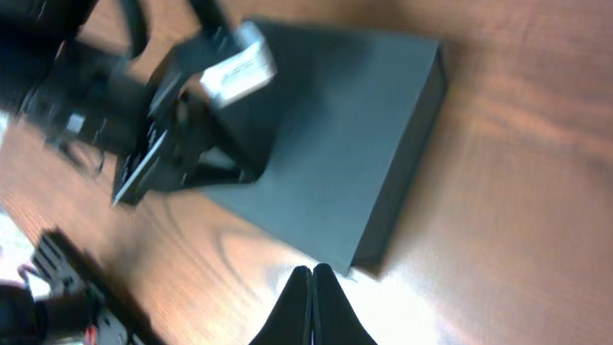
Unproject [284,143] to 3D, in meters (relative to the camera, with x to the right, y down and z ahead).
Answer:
(-0.019, -0.026, 0.281)

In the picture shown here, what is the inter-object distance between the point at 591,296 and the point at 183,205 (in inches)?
17.07

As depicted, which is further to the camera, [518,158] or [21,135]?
[21,135]

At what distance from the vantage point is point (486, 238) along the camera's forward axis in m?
0.273

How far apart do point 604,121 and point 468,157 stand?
9.8cm

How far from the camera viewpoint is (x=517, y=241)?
26.3 centimetres

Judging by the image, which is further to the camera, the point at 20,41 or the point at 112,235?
the point at 112,235

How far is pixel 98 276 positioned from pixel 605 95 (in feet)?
2.155

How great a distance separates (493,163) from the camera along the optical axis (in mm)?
279

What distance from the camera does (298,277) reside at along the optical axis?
0.281 feet

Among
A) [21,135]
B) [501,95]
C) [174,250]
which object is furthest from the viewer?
[21,135]

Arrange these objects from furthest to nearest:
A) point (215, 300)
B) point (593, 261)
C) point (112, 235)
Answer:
point (112, 235)
point (215, 300)
point (593, 261)

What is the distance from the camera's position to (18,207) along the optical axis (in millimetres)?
664

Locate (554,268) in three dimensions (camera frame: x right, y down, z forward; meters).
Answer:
(0.193, 0.075, 0.249)

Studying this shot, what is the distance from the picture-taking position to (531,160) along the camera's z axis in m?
0.267

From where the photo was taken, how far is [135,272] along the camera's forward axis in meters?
0.469

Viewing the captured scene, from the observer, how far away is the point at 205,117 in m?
0.223

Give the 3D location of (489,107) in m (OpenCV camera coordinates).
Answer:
(0.164, -0.059, 0.287)

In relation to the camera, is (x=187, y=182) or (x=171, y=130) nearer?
(x=171, y=130)

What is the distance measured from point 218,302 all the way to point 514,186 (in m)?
0.340

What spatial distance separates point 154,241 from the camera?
1.510 feet

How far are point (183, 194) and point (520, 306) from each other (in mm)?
397

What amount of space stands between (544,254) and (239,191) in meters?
0.257
